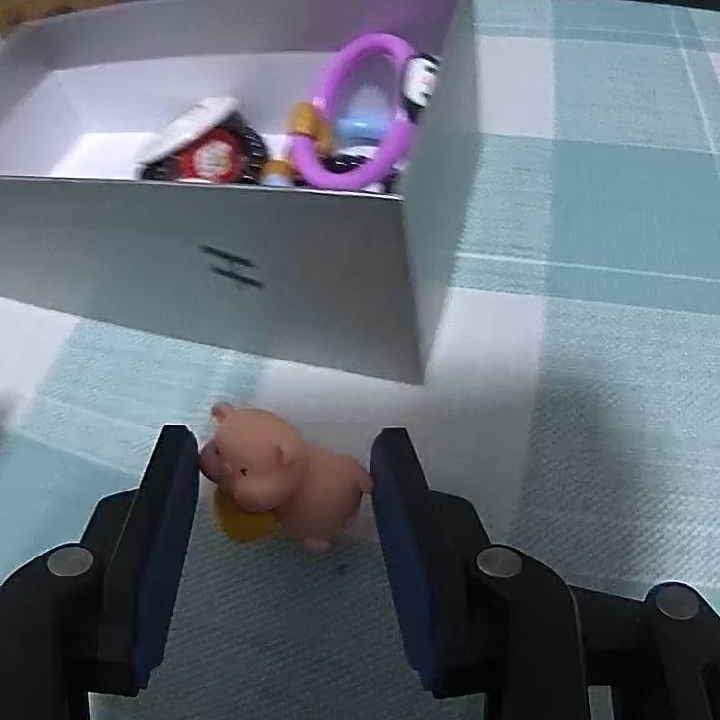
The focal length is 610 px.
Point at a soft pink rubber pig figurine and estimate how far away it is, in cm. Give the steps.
Position in the image: (258, 458)
Edges: (214, 435), (354, 517)
Size in the image = √((354 - 214)² + (517 - 435)²) = 162 px
Actual size ≈ 3.2 cm
Depth = focal length · actual size / size in the image = 610 · 3.2 / 162 = 12.0 cm
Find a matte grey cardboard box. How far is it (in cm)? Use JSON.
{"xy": [17, 178], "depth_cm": 14.1}
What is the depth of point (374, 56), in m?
0.18
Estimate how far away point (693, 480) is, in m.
0.11
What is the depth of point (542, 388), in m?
0.14
